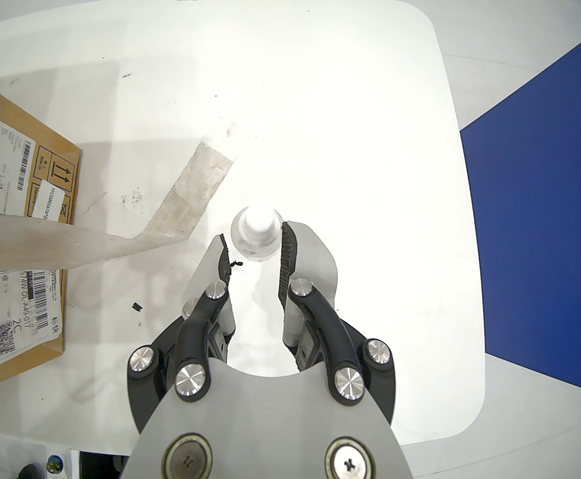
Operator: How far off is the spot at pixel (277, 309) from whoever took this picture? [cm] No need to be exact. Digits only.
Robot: 24
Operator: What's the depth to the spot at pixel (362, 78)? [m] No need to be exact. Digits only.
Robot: 0.27
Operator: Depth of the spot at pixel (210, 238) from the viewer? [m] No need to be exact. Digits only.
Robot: 0.24
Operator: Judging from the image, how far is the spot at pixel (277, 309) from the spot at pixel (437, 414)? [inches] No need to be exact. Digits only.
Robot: 9
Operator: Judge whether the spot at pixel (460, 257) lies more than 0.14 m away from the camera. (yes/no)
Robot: Yes
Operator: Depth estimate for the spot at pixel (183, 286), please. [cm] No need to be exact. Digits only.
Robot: 24
